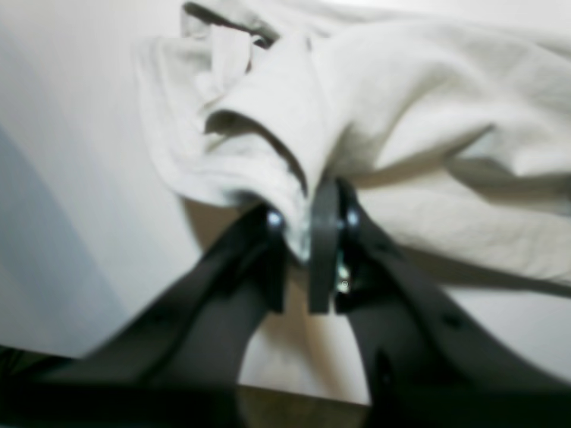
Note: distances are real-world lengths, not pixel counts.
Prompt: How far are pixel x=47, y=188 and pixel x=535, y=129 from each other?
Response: I'd say 33.6 centimetres.

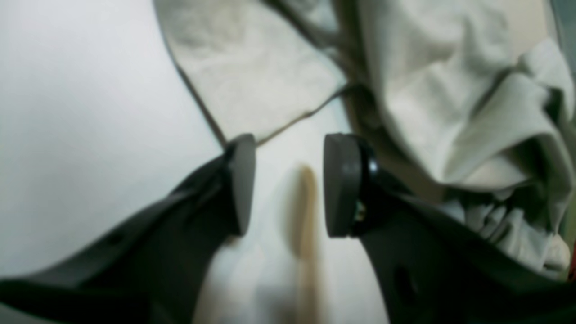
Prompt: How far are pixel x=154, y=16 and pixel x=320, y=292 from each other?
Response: I'd say 15.0 centimetres.

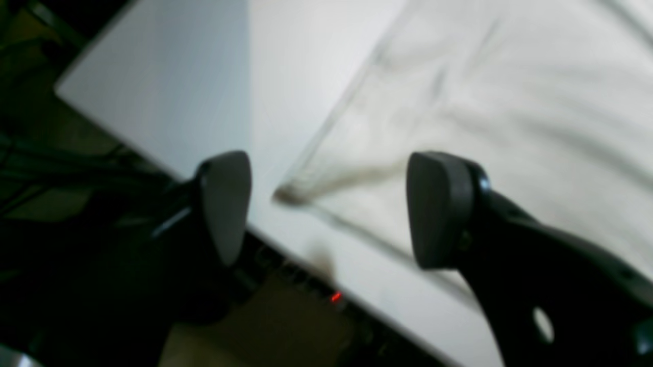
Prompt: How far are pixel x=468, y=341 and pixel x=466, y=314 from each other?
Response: I'd say 1.7 centimetres.

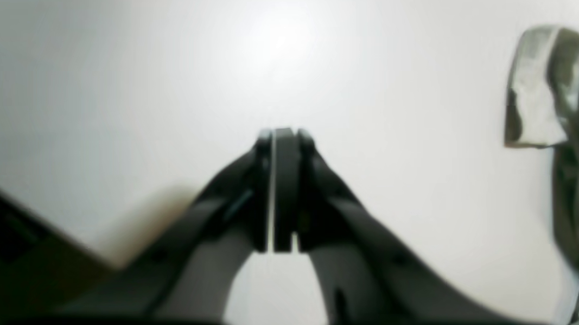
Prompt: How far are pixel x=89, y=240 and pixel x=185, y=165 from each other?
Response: I'd say 5.4 centimetres.

